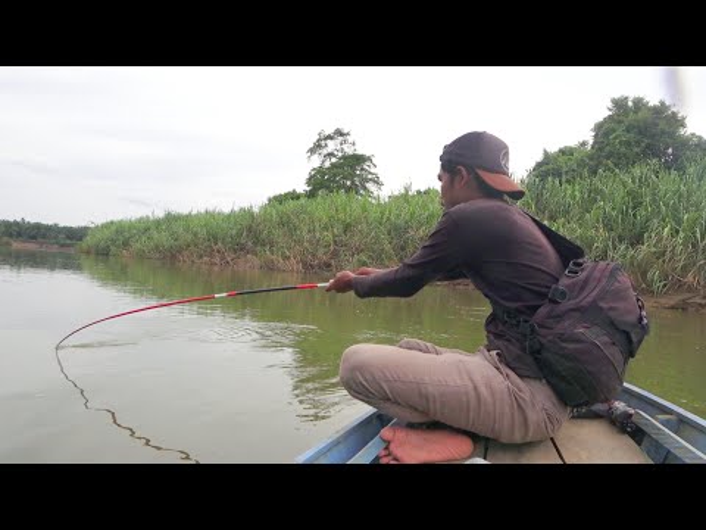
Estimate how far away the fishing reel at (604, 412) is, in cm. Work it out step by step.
Edges: (573, 409), (637, 428)
Physical size ≈ 27.0 cm
Size in pixels = √((637 - 573)² + (428 - 409)²) = 67 px
Focal length ≈ 540 px
Distance = focal length · physical size / size in pixels = 540 · 27.0 / 67 = 217.6 cm
